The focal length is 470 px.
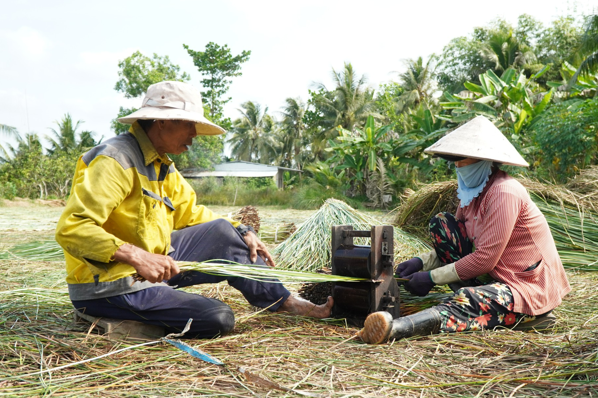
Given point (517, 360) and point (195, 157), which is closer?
point (517, 360)

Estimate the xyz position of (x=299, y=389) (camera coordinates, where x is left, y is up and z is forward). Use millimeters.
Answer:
(-3, -637, 1573)

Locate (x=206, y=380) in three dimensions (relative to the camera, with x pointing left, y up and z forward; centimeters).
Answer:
(32, -63, 164)

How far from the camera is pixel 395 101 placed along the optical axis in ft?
107

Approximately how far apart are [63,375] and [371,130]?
12.2 meters

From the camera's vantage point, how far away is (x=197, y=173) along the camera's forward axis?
31.8 metres

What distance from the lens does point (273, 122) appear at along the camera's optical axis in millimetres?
42670

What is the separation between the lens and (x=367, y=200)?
16.1 m

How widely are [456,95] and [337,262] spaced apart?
35.7 ft

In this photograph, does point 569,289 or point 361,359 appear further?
point 569,289

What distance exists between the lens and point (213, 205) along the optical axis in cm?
2379

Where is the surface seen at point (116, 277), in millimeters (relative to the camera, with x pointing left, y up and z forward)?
(780, -335, 2017)

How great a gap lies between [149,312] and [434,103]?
28.8 m

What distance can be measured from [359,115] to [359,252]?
29.0 m

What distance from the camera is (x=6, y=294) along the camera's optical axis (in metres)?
2.73

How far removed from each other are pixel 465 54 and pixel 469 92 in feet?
69.7

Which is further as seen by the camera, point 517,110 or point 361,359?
point 517,110

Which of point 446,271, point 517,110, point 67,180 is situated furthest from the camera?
point 67,180

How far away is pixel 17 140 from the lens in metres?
28.6

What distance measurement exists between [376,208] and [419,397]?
1410 centimetres

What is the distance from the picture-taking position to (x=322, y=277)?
2.33m

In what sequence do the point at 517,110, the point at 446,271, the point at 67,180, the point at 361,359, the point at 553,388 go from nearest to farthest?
1. the point at 553,388
2. the point at 361,359
3. the point at 446,271
4. the point at 517,110
5. the point at 67,180

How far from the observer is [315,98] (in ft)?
101
